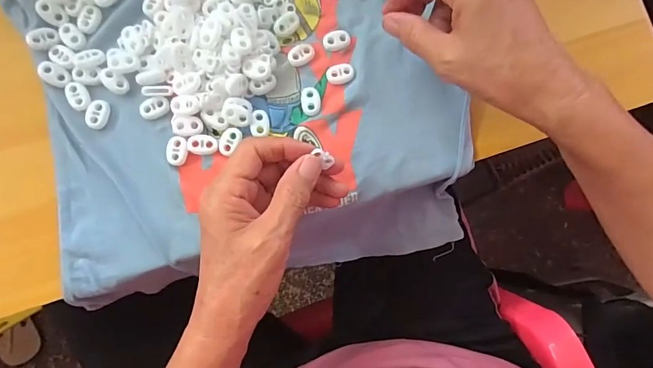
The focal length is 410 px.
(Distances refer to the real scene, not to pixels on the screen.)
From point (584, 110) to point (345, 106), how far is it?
16.5 cm

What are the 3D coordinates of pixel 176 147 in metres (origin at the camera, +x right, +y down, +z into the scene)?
(-0.114, -0.028, 0.309)

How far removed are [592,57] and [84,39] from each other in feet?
1.42

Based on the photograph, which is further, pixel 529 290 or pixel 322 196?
pixel 529 290

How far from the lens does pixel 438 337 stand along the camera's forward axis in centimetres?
41.3

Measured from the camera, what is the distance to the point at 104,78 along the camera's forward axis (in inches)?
12.11

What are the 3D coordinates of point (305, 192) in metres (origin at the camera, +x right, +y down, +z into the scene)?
(-0.014, 0.006, 0.264)

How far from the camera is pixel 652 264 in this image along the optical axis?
283mm

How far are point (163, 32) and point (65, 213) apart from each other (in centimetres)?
15.4

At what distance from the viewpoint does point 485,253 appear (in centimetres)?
85.2

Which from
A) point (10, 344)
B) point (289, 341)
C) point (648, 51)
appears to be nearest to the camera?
point (648, 51)

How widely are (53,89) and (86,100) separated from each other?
0.02m

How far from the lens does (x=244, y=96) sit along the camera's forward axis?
32.0 centimetres

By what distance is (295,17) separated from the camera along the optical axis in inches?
12.91

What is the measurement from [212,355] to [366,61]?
0.24 meters

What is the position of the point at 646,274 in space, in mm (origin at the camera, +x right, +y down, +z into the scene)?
(231, 65, 293)

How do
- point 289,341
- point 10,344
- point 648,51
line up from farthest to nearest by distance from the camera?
point 10,344 → point 289,341 → point 648,51

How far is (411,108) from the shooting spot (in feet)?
1.10

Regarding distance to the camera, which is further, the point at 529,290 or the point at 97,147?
the point at 529,290

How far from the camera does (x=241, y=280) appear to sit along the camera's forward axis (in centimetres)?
24.3

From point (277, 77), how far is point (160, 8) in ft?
0.34

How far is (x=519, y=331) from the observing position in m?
0.43
